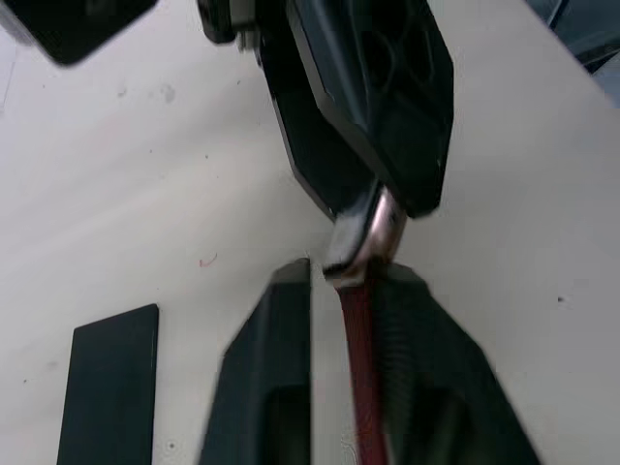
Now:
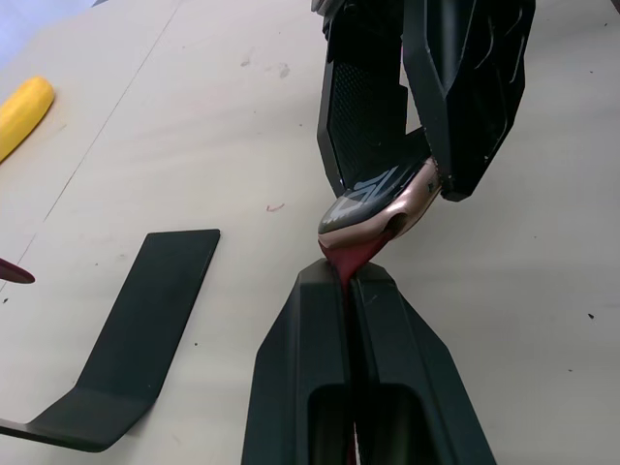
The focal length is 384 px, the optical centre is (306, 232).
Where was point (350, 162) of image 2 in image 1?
moved
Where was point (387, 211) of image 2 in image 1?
moved
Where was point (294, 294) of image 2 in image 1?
on the gripper
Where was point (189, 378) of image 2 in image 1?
out of view
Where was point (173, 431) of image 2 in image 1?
out of view
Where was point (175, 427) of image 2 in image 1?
out of view
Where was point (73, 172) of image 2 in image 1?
out of view
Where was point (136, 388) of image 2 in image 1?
out of view
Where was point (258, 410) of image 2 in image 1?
on the gripper
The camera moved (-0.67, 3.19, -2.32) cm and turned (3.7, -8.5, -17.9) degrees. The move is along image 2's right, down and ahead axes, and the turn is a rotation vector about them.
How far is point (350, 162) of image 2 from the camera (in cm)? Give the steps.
In image 1: it moved, so can't triangulate
Estimated depth: about 12.4 cm
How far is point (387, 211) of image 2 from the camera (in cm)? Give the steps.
In image 1: it moved, so can't triangulate
Estimated depth: about 8.0 cm
